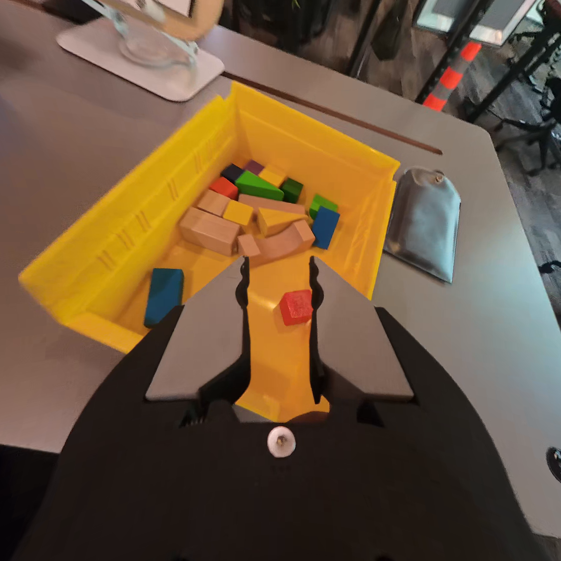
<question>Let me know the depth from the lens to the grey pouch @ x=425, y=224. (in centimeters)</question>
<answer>37.5</answer>
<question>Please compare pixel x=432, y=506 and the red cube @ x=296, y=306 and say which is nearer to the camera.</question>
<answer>pixel x=432, y=506</answer>
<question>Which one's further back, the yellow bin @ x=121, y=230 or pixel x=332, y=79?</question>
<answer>pixel x=332, y=79</answer>
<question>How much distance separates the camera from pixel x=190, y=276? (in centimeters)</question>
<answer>26.7</answer>
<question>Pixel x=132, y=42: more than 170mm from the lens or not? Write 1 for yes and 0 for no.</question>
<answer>1</answer>
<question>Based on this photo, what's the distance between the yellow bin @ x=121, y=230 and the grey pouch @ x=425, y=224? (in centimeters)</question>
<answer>40.7</answer>
